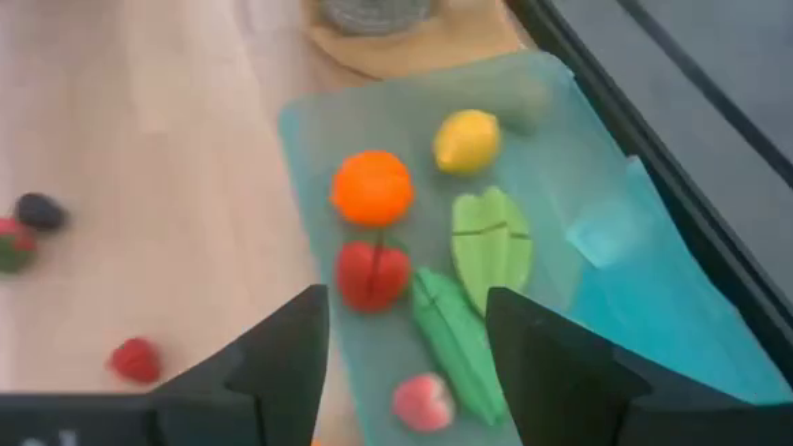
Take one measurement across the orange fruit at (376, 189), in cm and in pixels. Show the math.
Physical span ≈ 5.2 cm
Edge pixels: (330, 189), (412, 189)
Apparent span = 412 - 330 = 82 px
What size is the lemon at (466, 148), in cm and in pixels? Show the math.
Physical span ≈ 4.3 cm
Edge pixels: (466, 109), (466, 173)
Apparent span = 173 - 109 = 64 px
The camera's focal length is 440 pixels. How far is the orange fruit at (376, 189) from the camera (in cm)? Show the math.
Depth = focal length · physical span / apparent span = 440 · 5.2 / 82 = 27.9 cm
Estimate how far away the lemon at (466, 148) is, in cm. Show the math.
Depth = focal length · physical span / apparent span = 440 · 4.3 / 64 = 29.6 cm
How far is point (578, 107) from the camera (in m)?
0.29
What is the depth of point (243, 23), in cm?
38.7
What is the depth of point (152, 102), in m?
0.34
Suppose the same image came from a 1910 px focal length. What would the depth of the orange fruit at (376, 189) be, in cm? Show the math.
Depth = focal length · physical span / apparent span = 1910 · 5.2 / 82 = 121.1 cm
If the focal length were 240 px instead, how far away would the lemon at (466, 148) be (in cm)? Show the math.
Depth = focal length · physical span / apparent span = 240 · 4.3 / 64 = 16.1 cm
